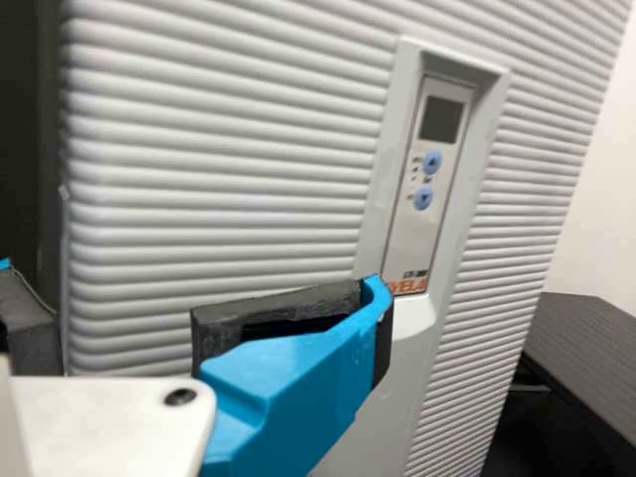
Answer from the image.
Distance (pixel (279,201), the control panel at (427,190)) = 8.4 cm
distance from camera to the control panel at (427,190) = 22.9 cm
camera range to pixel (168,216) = 16.7 cm
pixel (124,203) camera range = 15.9 cm
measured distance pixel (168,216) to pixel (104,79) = 5.0 cm
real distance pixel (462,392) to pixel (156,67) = 27.3 cm
